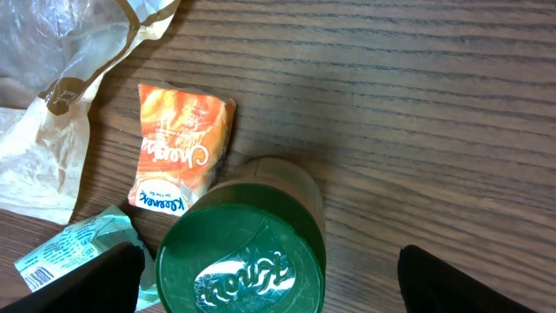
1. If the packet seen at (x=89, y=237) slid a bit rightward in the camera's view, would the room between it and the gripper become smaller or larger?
Smaller
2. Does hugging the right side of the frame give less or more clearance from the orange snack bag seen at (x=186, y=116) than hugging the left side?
More
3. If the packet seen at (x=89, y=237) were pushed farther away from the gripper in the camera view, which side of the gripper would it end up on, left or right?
Left
